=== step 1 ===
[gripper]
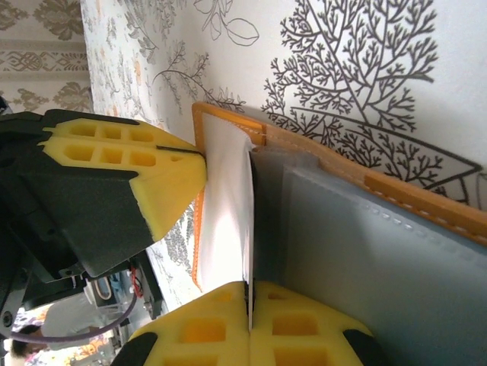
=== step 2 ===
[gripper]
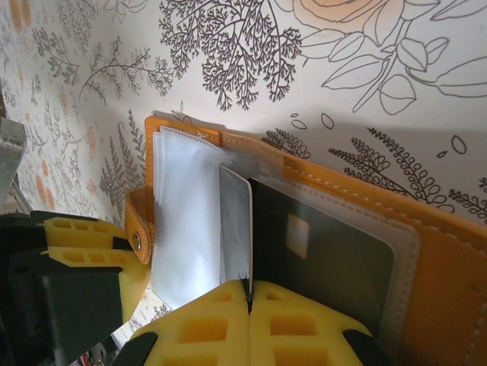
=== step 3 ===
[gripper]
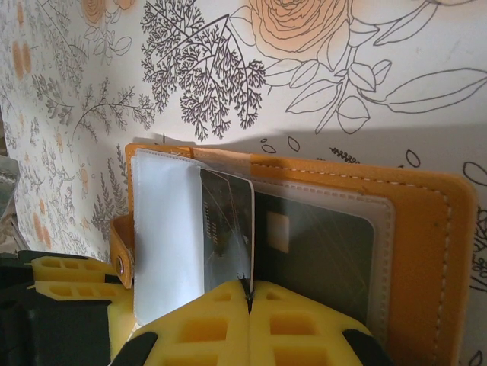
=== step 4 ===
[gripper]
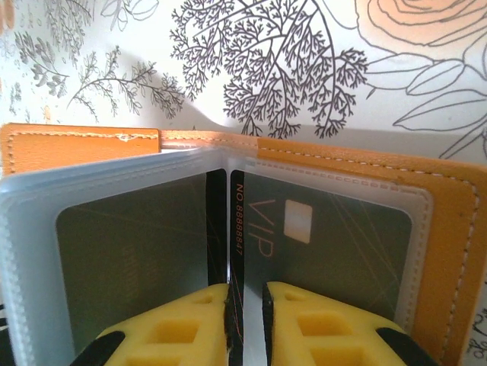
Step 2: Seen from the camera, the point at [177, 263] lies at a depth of fourteen centimetres.
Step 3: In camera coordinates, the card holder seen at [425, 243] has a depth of six centimetres.
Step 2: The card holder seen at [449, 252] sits seven centimetres from the camera.
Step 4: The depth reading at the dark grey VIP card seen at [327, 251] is eight centimetres.
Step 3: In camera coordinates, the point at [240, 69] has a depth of ten centimetres.
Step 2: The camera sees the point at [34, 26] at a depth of twenty-seven centimetres.
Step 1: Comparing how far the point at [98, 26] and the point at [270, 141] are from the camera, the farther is the point at [98, 26].
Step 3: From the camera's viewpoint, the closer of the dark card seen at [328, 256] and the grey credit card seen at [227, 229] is the dark card.
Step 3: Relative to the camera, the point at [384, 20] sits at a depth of seven centimetres.
